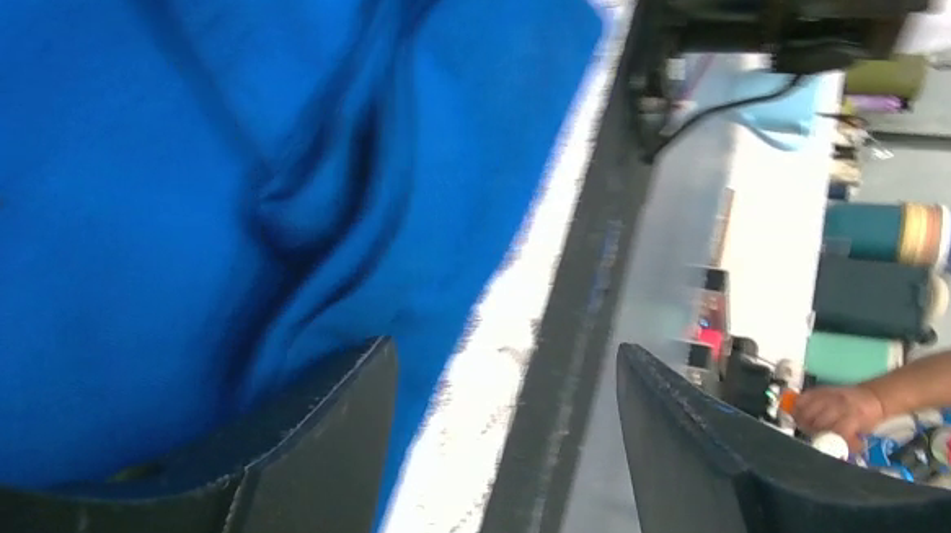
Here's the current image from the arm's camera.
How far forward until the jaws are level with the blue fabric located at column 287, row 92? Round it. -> That'd be 3 centimeters.
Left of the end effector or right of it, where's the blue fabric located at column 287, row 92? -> Hmm, left.
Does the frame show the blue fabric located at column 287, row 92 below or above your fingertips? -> In the frame, the blue fabric located at column 287, row 92 is above the fingertips.
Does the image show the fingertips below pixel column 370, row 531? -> No.
